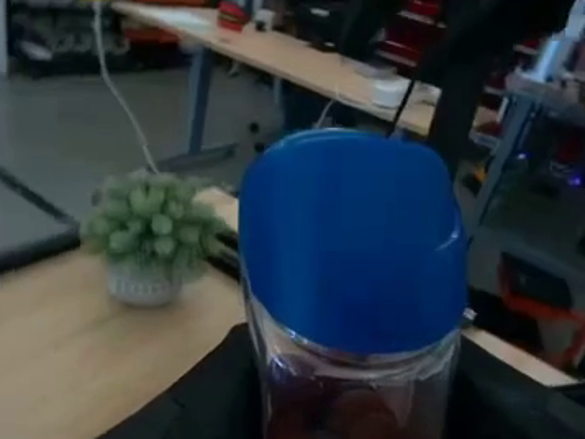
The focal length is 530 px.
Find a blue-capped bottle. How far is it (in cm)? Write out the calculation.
Pixel: (349, 215)
Opposite edges: (256, 344), (459, 337)
Span in pixels = sqrt((459 - 256)^2 + (344 - 337)^2) = 203 px
True span ≈ 3.2 cm
Depth = focal length * true span / span in pixels = 530 * 3.2 / 203 = 8.4 cm
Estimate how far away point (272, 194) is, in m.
0.09
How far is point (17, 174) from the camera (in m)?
2.65
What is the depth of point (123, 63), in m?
4.34
